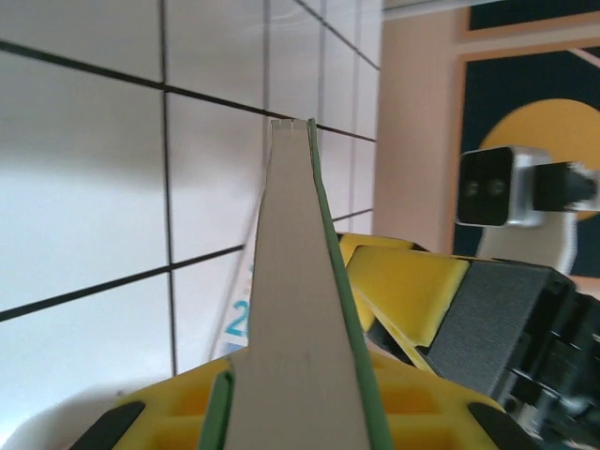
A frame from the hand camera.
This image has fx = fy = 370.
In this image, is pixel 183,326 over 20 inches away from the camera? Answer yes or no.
no

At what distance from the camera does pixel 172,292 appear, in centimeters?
21.7 centimeters

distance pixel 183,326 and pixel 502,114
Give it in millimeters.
532 millimeters

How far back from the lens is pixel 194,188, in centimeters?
22.6 centimeters

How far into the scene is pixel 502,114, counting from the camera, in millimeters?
537 millimeters

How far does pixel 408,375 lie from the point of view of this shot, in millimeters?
74 millimeters

